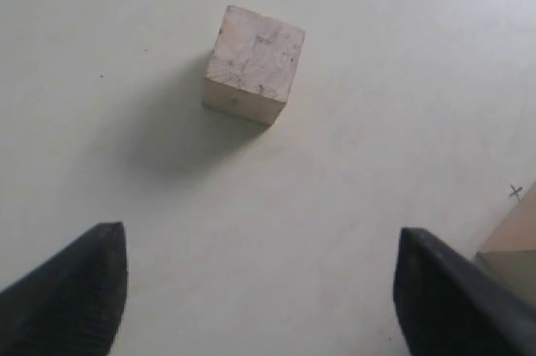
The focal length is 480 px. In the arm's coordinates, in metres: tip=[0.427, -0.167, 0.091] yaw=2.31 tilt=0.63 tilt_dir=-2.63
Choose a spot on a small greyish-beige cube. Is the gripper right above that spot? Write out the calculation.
Small greyish-beige cube: pixel (251, 67)
Going straight down, the gripper lands at: (226, 257)
Gap right in the picture: about 0.007 m
Gap up in the picture: about 0.083 m
Picture right, in the arm's axes = (cos(yaw), sin(yaw)) = (cos(2.31), sin(2.31)) = (-0.674, 0.739)
Picture up, in the arm's axes = (-sin(yaw), cos(yaw)) = (-0.739, -0.674)
Move = gap right * picture right + gap up * picture up = 0.007 * (-0.674, 0.739) + 0.083 * (-0.739, -0.674) = (-0.066, -0.051) m
Target = tip + move = (0.427, -0.167) + (-0.066, -0.051) = (0.361, -0.218) m
Distance to move = sqrt((-0.066)^2 + (-0.051)^2) = 0.083 m
Lined up (within 0.02 m)? 0.083 >= 0.02, so no
